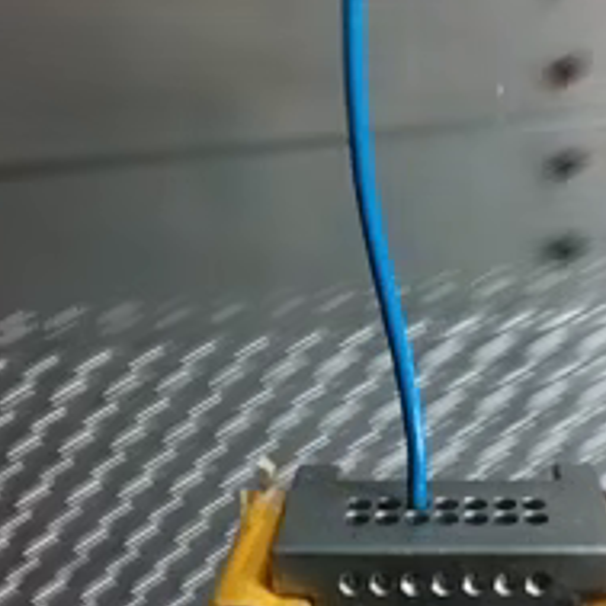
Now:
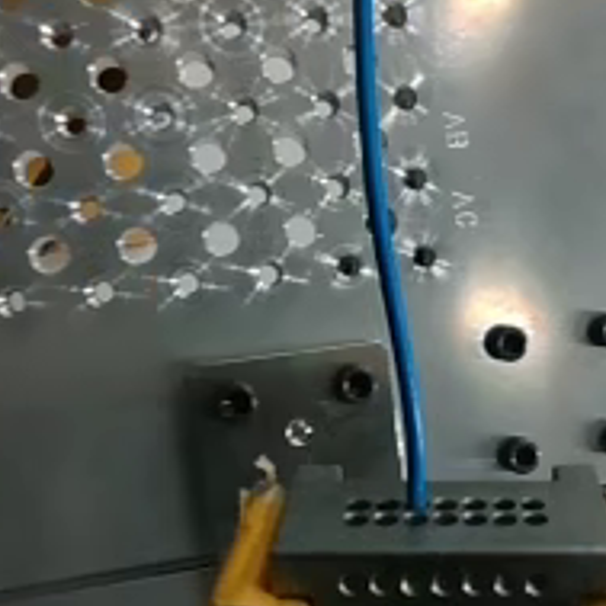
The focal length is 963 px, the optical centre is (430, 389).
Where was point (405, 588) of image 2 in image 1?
moved
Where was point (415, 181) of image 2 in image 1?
out of view
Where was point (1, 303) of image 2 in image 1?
out of view
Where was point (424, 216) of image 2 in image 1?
out of view
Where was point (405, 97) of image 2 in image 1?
out of view
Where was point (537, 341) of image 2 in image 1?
out of view
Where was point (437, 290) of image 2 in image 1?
out of view
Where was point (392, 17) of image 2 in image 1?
out of view
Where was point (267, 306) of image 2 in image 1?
out of view
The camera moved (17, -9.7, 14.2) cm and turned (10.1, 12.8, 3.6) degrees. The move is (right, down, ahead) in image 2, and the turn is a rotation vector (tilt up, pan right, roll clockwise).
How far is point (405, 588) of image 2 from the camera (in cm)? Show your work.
Same point in image 1: it moved, so can't triangulate
Estimated depth ≈ 11.2 cm
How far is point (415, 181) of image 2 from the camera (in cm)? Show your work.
Same point in image 1: out of view, so can't triangulate
Estimated depth ≈ 24.9 cm
